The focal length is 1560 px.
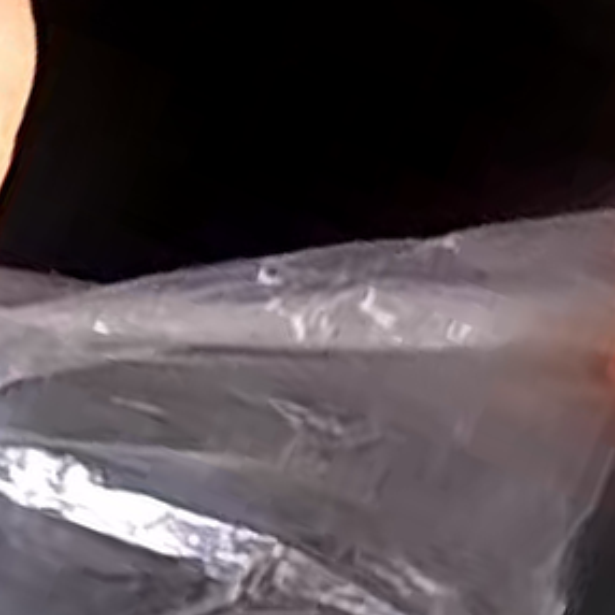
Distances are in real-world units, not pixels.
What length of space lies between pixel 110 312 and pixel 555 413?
0.12 meters

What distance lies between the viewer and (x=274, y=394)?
0.40m

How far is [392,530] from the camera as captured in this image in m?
0.44

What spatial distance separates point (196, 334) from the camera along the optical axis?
0.39m

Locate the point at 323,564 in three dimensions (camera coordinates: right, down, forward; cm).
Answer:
(0.5, 7.4, 45.1)

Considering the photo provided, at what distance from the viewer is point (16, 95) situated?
0.38m

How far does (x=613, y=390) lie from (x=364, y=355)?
0.07m

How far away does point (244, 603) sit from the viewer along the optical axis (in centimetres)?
45.1

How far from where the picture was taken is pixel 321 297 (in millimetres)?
385

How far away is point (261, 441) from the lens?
0.41 metres

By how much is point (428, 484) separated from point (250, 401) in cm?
5.8

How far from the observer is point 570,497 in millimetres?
427

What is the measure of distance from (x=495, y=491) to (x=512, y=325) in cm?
6.1

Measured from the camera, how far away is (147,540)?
17.14 inches

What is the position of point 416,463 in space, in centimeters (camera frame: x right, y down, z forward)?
(2.9, 4.2, 42.1)

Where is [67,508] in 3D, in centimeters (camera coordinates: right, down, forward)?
(-6.3, 5.3, 42.4)

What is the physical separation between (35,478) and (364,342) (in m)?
0.09
